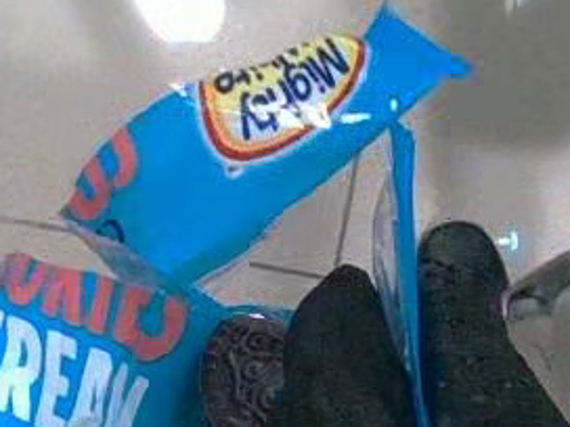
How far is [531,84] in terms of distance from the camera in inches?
25.43

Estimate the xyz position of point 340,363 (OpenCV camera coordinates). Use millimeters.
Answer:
(5, 13, 73)

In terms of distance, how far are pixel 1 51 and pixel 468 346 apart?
0.670 metres

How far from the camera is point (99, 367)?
0.151 metres

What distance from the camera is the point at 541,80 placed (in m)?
0.645

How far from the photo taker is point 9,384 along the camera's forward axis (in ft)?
0.486

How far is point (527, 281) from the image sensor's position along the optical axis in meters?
0.329

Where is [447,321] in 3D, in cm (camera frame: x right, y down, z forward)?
(1.5, 1.0, 7.7)

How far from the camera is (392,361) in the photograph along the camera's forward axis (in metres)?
0.076

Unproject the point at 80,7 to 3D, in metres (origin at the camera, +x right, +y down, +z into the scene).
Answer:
(-0.158, -0.160, 0.678)

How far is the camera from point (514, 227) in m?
0.648

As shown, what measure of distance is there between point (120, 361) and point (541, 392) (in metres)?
0.098

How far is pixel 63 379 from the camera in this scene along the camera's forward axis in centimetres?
14.9

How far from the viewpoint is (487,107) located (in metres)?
0.650
